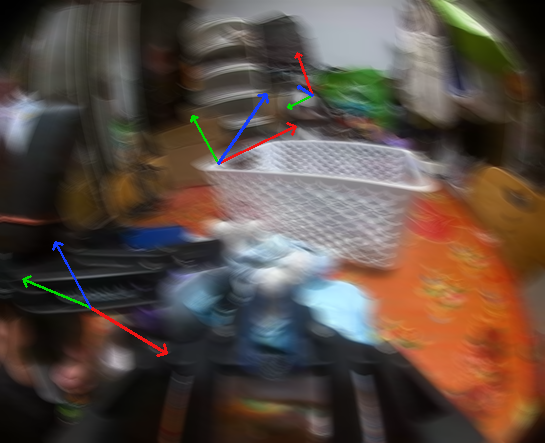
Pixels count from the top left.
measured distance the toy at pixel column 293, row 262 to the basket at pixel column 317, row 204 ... 11.6 centimetres
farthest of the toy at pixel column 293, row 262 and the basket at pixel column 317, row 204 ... The basket
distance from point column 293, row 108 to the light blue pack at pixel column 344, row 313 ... 46.9 centimetres
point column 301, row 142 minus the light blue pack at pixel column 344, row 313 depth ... 23.7 centimetres
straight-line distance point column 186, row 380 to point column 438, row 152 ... 101.9 centimetres
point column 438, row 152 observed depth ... 62.2 centimetres
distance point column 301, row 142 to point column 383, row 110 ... 85.5 centimetres
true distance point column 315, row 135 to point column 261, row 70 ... 77.8 centimetres
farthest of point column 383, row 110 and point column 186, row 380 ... Point column 383, row 110
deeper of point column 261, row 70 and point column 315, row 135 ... Point column 261, row 70
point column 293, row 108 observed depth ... 44.2 centimetres
